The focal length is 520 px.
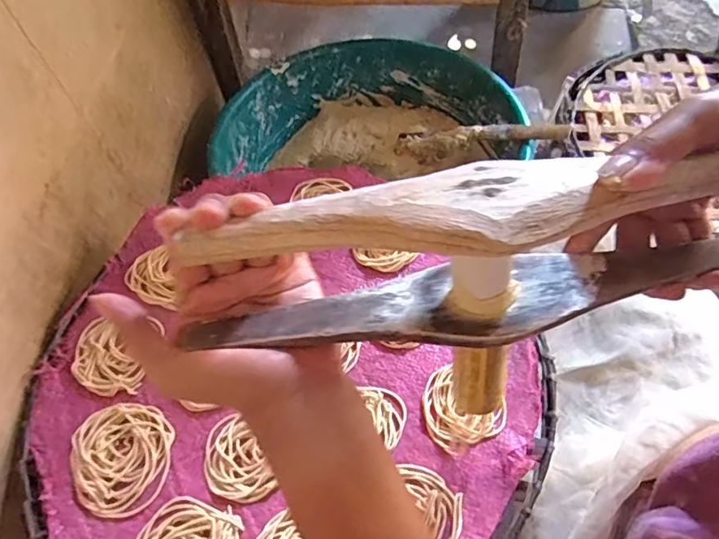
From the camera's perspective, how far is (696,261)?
290mm

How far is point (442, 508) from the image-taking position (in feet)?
1.193

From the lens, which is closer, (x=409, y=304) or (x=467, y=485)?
(x=409, y=304)

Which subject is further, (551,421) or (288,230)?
(551,421)

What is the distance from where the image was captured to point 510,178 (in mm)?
241

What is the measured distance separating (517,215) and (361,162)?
2.064 feet

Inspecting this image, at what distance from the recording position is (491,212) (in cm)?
22.7

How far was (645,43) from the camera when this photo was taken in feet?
3.677

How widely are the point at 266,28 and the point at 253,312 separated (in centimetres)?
109.7

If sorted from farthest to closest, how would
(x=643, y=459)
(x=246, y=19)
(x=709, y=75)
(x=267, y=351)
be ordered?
(x=246, y=19) → (x=709, y=75) → (x=643, y=459) → (x=267, y=351)

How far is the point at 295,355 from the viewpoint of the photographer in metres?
0.282

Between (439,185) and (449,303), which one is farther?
(449,303)

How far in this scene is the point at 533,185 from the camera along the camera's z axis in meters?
0.236

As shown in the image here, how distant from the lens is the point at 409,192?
24.3 centimetres

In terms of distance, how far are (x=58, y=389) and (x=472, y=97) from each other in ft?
2.279

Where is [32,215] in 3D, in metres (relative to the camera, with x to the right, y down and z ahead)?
(-0.274, -0.046, 0.463)

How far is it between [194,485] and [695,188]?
1.243 ft

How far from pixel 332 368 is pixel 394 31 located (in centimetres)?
106.9

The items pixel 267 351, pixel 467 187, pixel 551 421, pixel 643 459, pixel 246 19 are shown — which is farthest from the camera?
pixel 246 19

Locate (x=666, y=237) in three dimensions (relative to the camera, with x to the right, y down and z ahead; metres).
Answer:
(0.189, -0.020, 0.304)

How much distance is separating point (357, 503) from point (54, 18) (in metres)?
0.514

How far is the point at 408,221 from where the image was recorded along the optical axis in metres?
0.233

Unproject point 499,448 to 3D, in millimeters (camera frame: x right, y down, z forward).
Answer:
(106, 135, 383)
